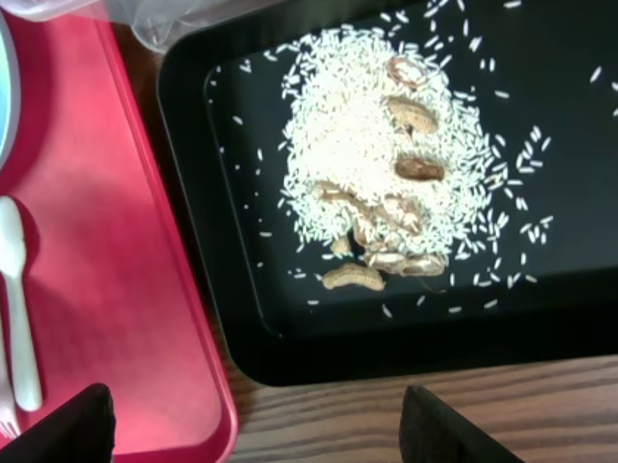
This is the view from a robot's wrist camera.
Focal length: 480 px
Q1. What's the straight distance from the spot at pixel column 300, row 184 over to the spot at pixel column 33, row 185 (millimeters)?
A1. Around 175 mm

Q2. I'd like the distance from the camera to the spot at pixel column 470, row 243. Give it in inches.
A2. Around 10.2 in

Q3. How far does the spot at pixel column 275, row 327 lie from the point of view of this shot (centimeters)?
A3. Around 28.9 cm

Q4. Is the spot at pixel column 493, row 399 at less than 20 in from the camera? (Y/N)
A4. Y

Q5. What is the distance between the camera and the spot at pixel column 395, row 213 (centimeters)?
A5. Around 25.6 cm

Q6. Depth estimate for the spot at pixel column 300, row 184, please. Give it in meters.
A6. Around 0.265 m

